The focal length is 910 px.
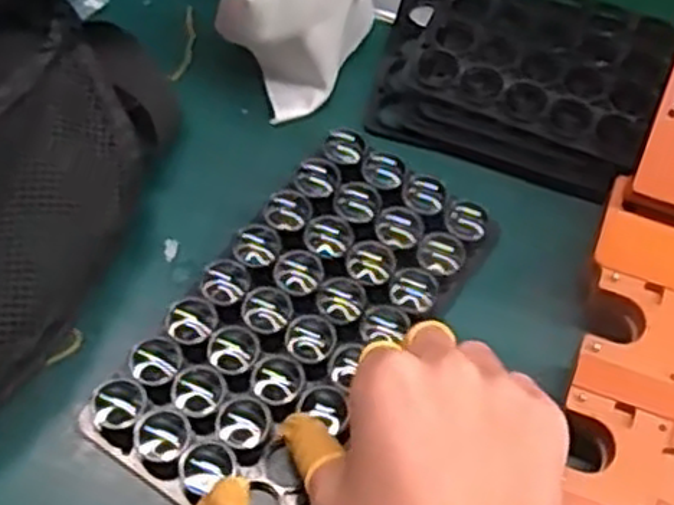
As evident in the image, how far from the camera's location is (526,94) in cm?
45.8

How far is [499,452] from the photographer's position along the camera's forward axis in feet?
0.963

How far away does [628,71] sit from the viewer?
1.552 feet

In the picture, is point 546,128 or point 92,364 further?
point 546,128

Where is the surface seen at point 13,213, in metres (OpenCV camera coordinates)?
(-0.142, -0.017, 0.408)

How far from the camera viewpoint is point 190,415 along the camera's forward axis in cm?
37.7

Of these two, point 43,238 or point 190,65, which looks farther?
point 190,65

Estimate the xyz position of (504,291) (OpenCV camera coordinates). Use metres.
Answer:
(0.081, 0.019, 0.440)

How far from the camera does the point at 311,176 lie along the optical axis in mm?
437

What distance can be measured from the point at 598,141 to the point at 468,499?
234 millimetres

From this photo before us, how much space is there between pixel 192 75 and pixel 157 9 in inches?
2.19

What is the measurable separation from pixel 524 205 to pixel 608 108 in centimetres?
6.5

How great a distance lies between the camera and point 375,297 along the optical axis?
1.341ft

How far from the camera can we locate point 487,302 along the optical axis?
1.430ft

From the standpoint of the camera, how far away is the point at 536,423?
0.307m

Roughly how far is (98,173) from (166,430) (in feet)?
0.421

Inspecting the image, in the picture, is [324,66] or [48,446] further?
[324,66]

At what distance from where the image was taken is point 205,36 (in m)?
0.504

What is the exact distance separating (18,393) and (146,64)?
0.565 feet

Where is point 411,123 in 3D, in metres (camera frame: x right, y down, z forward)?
(0.038, -0.065, 0.468)
